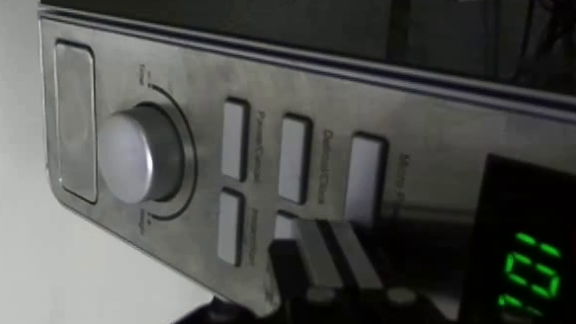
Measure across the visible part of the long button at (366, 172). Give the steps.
Actual span ≈ 2.1 cm
Edges: (360, 223), (371, 136)
Span in pixels = √((371 - 360)² + (223 - 136)²) = 88 px
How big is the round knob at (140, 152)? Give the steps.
Actual span ≈ 3.0 cm
Edges: (138, 105), (144, 202)
Span in pixels = √((144 - 138)² + (202 - 105)²) = 97 px
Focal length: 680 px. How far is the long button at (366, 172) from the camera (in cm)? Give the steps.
Depth = focal length × actual span / span in pixels = 680 × 2.1 / 88 = 16.2 cm
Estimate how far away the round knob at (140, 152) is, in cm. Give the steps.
Depth = focal length × actual span / span in pixels = 680 × 3.0 / 97 = 21.0 cm
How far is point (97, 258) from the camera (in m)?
0.332
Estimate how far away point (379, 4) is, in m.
0.149
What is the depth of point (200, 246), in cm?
21.2
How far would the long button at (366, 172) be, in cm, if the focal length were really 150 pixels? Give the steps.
Depth = focal length × actual span / span in pixels = 150 × 2.1 / 88 = 3.6 cm
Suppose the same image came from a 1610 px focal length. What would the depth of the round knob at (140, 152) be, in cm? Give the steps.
Depth = focal length × actual span / span in pixels = 1610 × 3.0 / 97 = 49.8 cm
